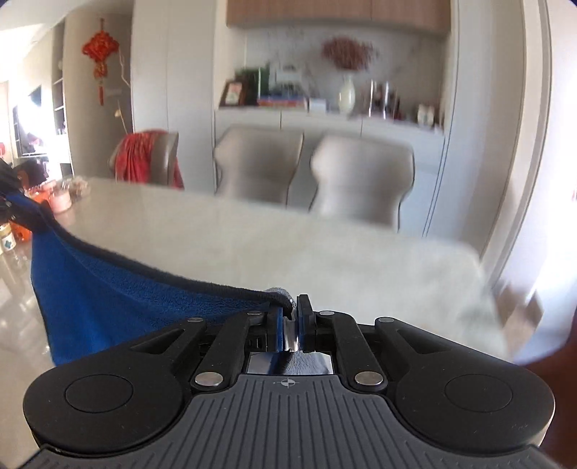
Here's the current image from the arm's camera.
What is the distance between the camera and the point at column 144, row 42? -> 130.5 cm from the camera.
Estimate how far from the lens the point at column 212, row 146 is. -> It's roughly 154.4 cm from the lens.
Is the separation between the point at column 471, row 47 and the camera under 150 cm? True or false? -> True.
